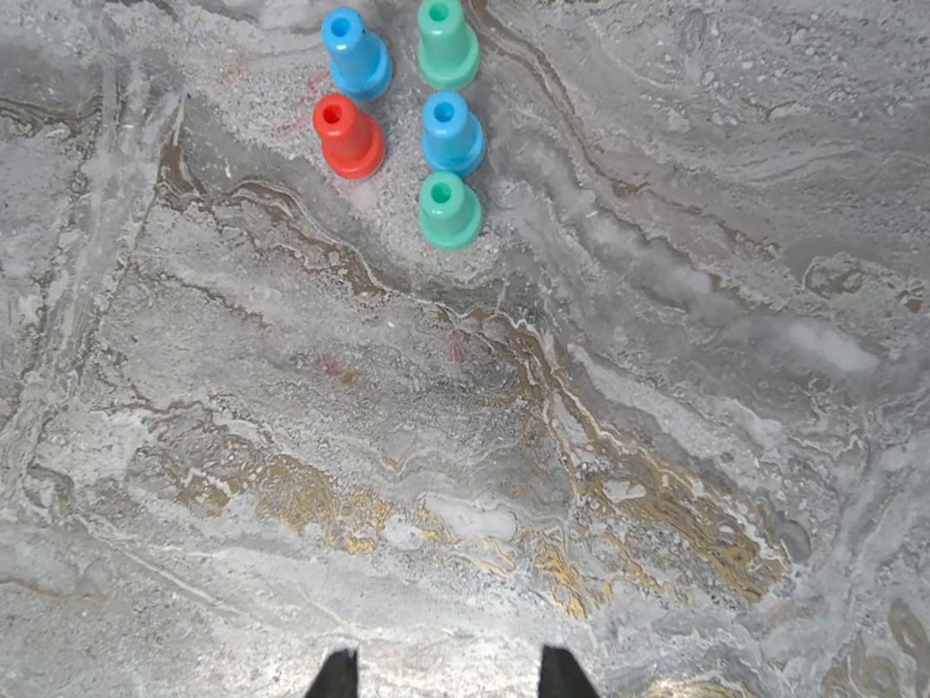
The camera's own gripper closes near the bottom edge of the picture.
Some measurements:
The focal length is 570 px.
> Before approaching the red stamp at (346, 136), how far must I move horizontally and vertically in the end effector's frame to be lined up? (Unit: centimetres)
Go 4.4 cm to the left and 6.1 cm up.
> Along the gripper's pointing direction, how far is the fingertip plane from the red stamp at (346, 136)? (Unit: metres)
Looks like 0.171 m.
